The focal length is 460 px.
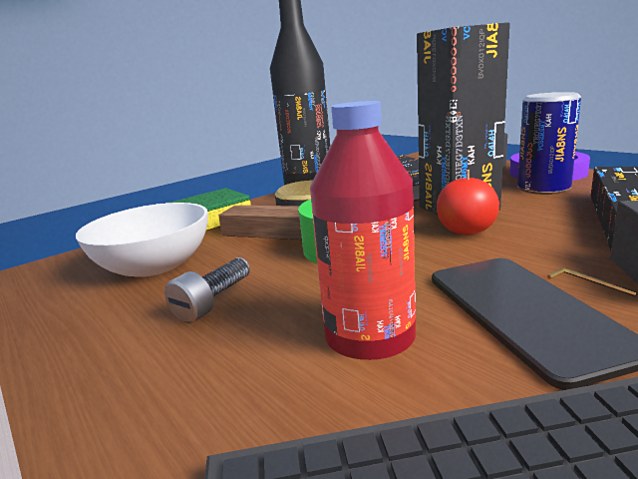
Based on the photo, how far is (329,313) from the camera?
1.022 feet

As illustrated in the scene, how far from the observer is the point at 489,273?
0.389 metres

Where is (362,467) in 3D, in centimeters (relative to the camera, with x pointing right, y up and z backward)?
(1.9, -10.2, -20.7)

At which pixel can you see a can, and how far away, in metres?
[548, 142], 0.572 metres

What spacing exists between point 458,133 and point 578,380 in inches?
12.30

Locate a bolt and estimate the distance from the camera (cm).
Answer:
(199,291), 36.3 cm

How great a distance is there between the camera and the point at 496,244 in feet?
1.521

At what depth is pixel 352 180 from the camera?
0.269m

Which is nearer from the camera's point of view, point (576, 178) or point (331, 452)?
point (331, 452)

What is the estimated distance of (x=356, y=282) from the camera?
0.288 meters

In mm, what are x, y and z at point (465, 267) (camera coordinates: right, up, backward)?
(128, -25, -404)

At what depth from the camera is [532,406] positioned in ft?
0.759

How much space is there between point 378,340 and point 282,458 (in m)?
0.109

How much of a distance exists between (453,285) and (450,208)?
4.83 inches

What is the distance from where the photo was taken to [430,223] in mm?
541

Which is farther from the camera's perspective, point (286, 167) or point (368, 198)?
point (286, 167)

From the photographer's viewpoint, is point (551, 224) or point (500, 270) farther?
point (551, 224)

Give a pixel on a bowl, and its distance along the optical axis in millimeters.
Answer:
(142, 228), 535 millimeters

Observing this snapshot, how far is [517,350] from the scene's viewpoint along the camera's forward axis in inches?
11.48

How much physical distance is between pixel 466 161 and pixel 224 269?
0.297 m

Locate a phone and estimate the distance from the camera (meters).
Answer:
(541,323), 0.313 meters
